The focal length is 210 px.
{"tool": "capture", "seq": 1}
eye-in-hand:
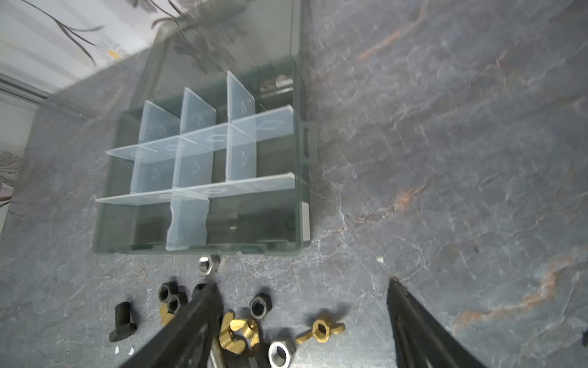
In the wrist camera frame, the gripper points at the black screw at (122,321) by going down.
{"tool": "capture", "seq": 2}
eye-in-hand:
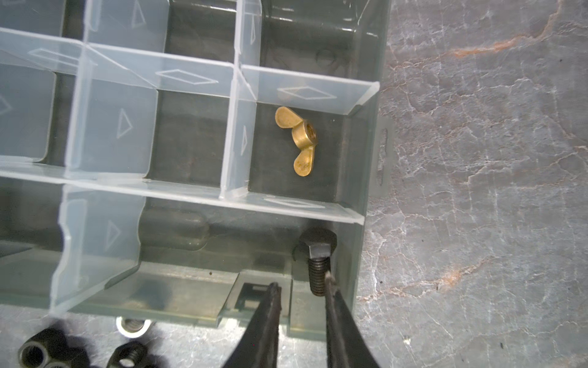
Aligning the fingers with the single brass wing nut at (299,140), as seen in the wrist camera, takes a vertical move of 4.6 cm up.
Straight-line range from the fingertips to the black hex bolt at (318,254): 4.3 cm.
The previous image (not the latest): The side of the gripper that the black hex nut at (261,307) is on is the left.
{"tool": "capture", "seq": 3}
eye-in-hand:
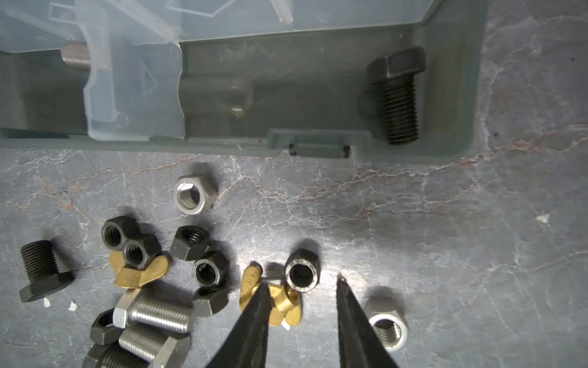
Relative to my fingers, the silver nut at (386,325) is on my right.
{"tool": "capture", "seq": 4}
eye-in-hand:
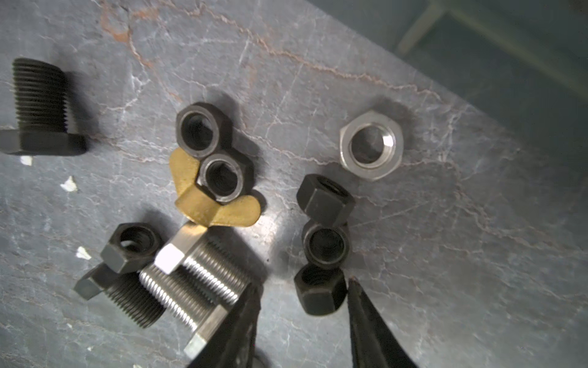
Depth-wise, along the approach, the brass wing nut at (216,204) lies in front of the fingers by 1.7 cm.
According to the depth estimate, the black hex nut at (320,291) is 8.8 cm from the camera.
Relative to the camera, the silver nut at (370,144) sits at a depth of 9.0 cm.
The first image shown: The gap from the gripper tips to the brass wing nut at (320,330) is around 14.1 cm.
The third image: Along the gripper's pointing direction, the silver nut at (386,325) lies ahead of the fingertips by 1.7 cm.
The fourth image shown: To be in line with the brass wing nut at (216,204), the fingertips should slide 4.2 cm to the left.
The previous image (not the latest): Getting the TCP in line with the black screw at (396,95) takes 4.3 cm to the right and 7.7 cm up.
